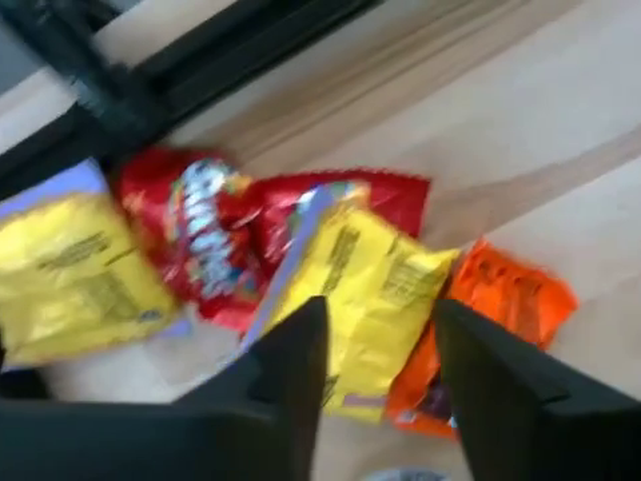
How far away from the viewer does the yellow packet located at <371, 289> sit (centimeters)? A rough figure will do. Format: JSON

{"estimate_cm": 14}

Estimate depth: the point at <150, 59>. [centimeters] A rough figure will do. Format: JSON

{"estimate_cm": 15}

Where along the depth axis is the point at <490, 266>, counting from the camera (centimeters)? A rough figure will do. Format: JSON

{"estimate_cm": 14}

In this picture, how far from the camera is the point at <423, 239> (centimeters)? A rough figure will do. Format: JSON

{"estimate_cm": 17}

Find the distance between the point at <528, 207> and the camera. [centimeters] A rough figure will do. Format: JSON

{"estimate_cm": 16}

How far apart are the point at <525, 454> and the yellow packet located at <371, 289> in real space, point to point (centimeters)? A rough figure will do. Format: JSON

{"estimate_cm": 8}

Between the point at <150, 59> and the point at <584, 47>, how far is it (centimeters)? A rough figure will do. Format: JSON

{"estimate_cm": 15}

